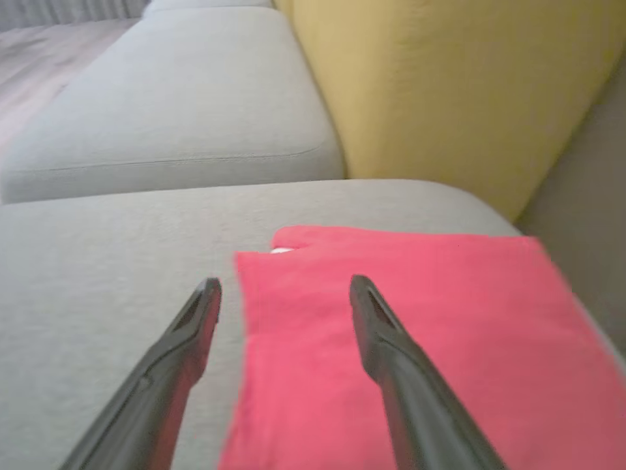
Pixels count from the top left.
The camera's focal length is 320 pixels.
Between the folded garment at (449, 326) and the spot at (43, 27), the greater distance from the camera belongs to the spot at (43, 27).
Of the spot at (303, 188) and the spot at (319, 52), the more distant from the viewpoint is the spot at (319, 52).
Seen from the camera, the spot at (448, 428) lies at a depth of 6 centimeters.
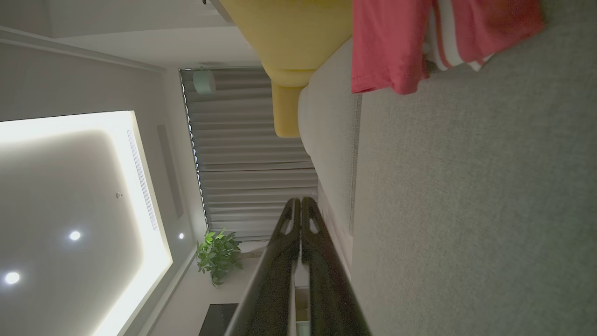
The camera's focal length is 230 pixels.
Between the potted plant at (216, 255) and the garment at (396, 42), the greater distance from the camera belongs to the potted plant.
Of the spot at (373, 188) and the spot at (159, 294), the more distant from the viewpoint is the spot at (159, 294).
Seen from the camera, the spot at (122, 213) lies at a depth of 242 centimeters.
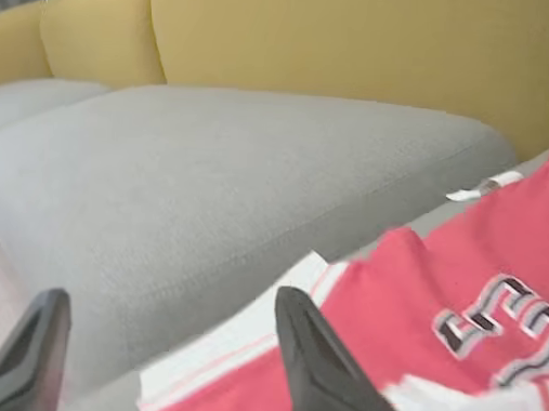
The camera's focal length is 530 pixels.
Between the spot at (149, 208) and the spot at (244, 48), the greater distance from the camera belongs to the spot at (244, 48).
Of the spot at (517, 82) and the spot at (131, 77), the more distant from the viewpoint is the spot at (131, 77).
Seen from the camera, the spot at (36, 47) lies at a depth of 235 centimeters.
